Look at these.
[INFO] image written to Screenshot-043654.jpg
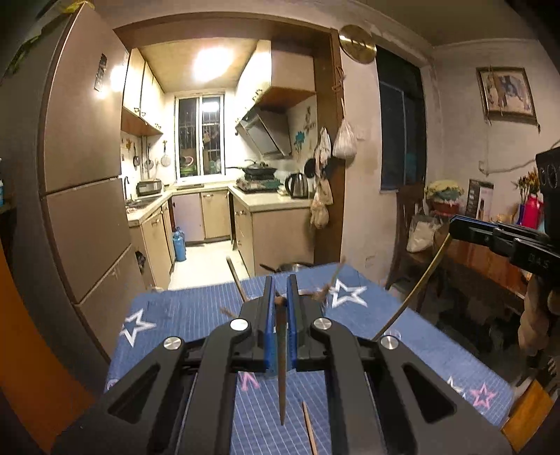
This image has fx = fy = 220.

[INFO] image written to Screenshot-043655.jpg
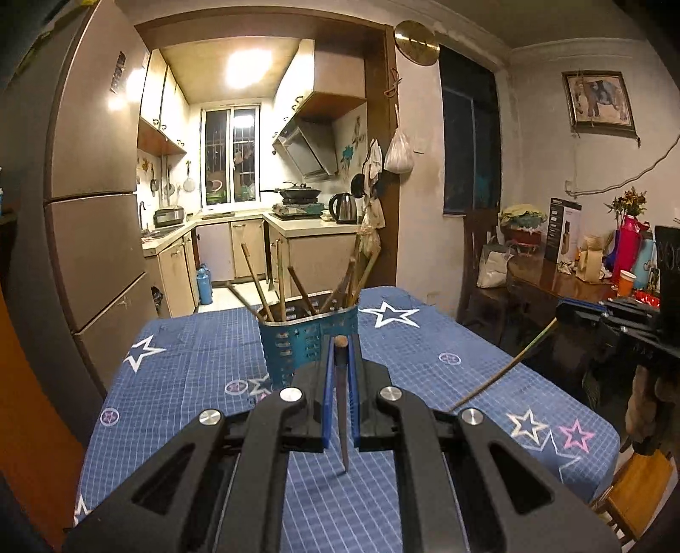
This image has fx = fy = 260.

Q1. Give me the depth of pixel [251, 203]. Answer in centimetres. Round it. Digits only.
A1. 316

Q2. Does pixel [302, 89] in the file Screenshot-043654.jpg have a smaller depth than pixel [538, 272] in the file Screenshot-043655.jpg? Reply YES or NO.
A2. NO.

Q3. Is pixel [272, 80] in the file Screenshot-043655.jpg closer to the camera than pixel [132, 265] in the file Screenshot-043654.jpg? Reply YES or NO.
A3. NO.

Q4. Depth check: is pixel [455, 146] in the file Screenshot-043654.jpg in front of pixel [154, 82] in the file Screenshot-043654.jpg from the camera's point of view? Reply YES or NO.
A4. YES.

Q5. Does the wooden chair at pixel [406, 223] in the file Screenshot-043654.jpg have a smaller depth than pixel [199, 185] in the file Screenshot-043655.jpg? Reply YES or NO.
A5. YES.

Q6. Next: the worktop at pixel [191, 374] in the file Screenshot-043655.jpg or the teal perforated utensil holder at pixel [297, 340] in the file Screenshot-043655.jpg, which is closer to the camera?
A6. teal perforated utensil holder

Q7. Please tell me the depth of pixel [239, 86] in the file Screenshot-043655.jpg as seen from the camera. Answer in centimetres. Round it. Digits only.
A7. 213

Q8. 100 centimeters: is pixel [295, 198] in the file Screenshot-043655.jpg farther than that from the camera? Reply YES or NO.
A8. YES.

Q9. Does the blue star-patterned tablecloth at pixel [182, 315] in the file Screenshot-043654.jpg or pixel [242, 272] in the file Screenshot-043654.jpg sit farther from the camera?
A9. pixel [242, 272] in the file Screenshot-043654.jpg

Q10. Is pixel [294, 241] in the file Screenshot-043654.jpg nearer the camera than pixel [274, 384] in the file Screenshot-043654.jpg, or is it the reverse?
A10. pixel [274, 384] in the file Screenshot-043654.jpg

